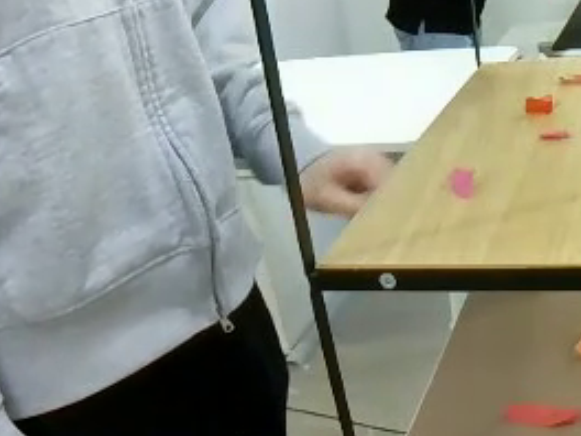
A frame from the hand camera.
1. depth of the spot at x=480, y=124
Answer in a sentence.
It's about 0.508 meters away.
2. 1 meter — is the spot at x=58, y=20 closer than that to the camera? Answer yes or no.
yes
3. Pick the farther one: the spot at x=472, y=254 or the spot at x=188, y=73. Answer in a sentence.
I'd go with the spot at x=188, y=73.
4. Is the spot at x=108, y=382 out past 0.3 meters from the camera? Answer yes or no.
yes
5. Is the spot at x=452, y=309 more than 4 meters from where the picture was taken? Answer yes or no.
no
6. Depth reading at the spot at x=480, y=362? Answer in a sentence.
The depth is 0.544 meters.
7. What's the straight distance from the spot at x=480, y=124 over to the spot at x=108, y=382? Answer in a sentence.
It's about 0.326 meters.
